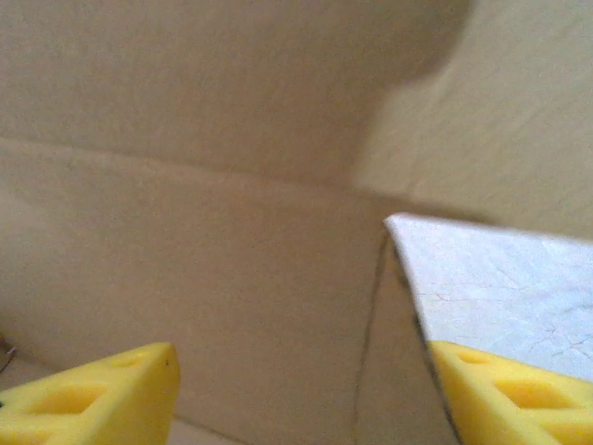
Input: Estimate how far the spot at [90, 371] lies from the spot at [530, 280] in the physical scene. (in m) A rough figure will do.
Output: Around 0.30 metres
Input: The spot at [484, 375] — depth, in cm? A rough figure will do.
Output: Around 7 centimetres
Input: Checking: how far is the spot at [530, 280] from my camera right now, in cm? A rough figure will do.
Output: Around 28 centimetres
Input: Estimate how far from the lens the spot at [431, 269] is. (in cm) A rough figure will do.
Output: Around 29 centimetres
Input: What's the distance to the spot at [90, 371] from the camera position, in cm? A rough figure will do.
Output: Around 8 centimetres
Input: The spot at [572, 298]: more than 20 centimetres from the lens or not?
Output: Yep
